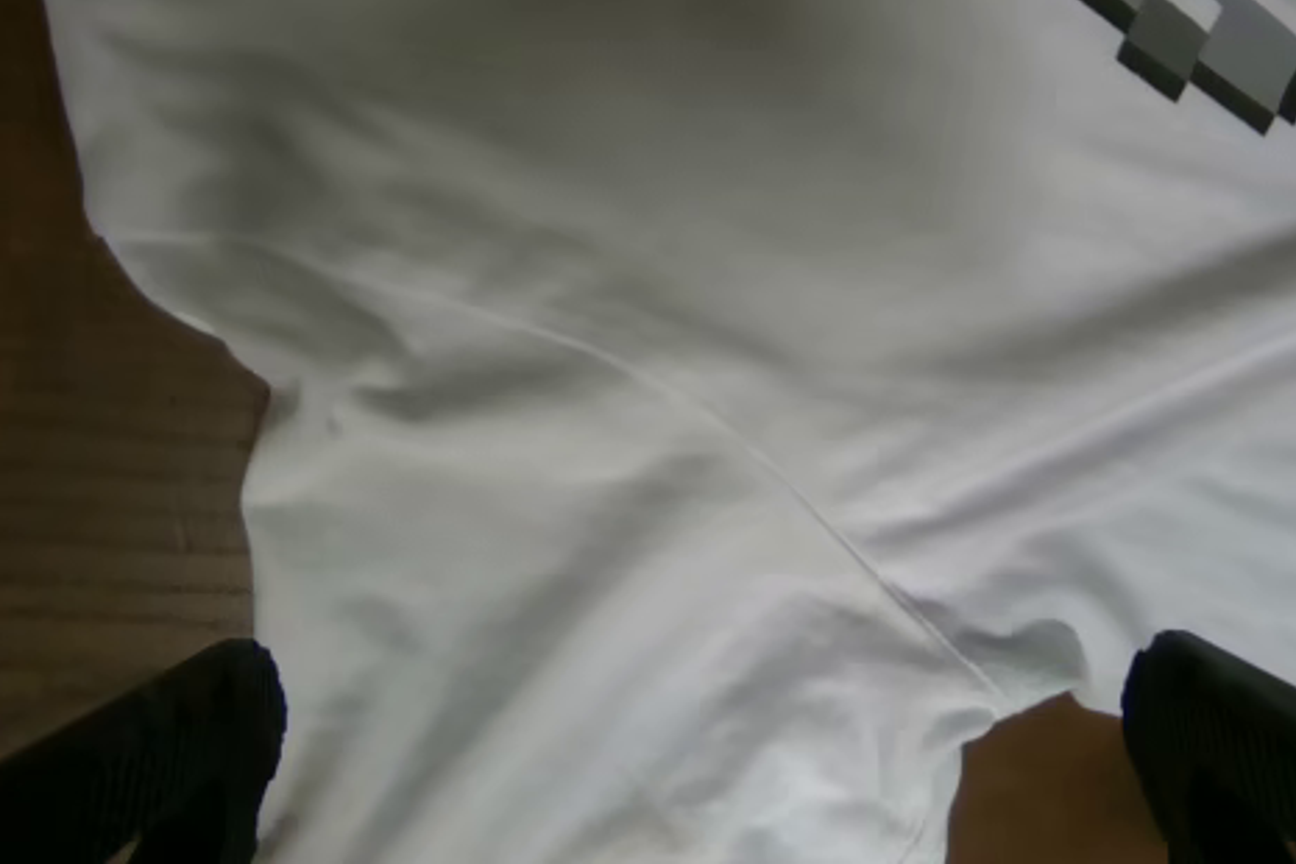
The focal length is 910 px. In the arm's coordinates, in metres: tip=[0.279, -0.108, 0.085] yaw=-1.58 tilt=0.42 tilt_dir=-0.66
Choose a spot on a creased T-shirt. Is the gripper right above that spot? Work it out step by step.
Creased T-shirt: at (882, 260)
Where the gripper would land: (583, 471)
Gap right in the image ≈ 0.064 m
Gap up in the image ≈ 0.043 m
Image right, in the arm's axes = (cos(yaw), sin(yaw)) = (cos(-1.58), sin(-1.58)) = (-0.009, -1.000)
Image up, in the arm's axes = (-sin(yaw), cos(yaw)) = (1.000, -0.009)
Move = gap right × image right + gap up × image up = 0.064 × (-0.009, -1.000) + 0.043 × (1.000, -0.009) = (0.042, -0.064) m
New position = tip + move = (0.279, -0.108) + (0.042, -0.064) = (0.321, -0.172) m
Length of the move = √(0.042² + (-0.064)²) = 0.077 m
Lined up (within 0.02 m)? 0.077 ≥ 0.02, so no
